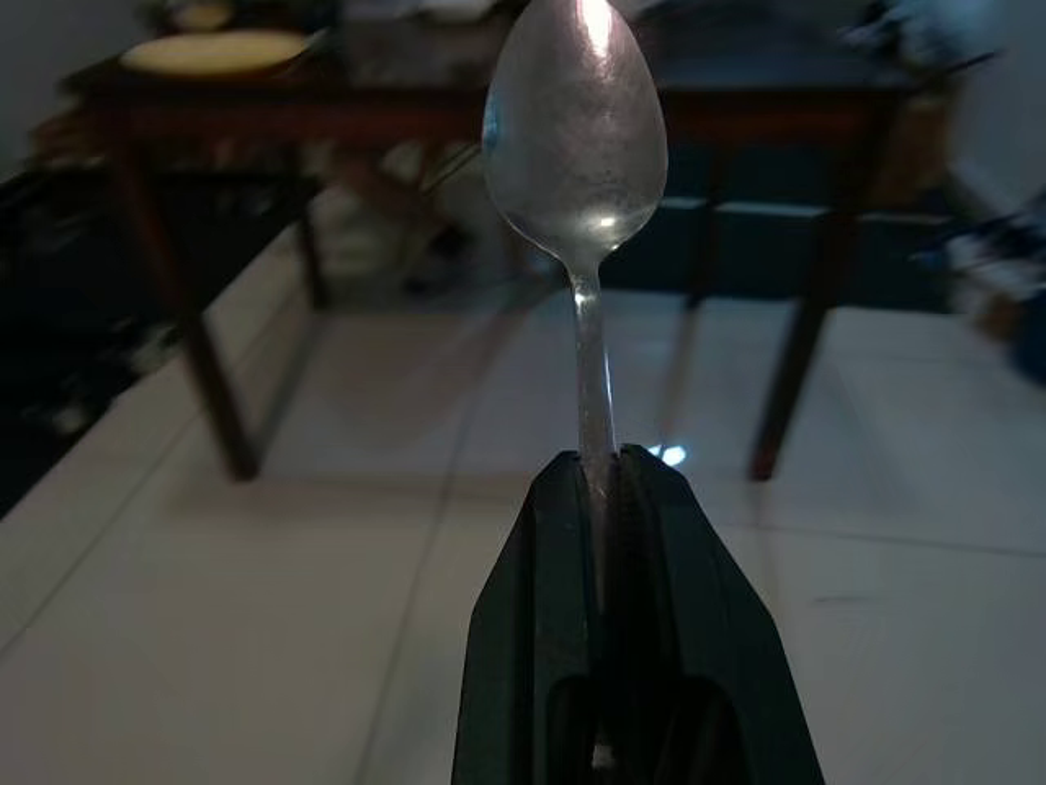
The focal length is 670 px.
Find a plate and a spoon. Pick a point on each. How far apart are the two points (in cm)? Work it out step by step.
Plate: pixel (241, 49), depth ≈ 83.8 cm
Spoon: pixel (576, 148), depth ≈ 12.9 cm
Gap across the image ≈ 52.2 cm
Depth gap = 83.8 - 12.9 = 70.9 cm
Total distance = √(gap across the image² + depth gap²) = √(52.2² + 70.9²) = 88.0 cm
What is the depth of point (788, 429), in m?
1.071
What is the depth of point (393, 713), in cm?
85.4
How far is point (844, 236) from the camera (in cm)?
86.5
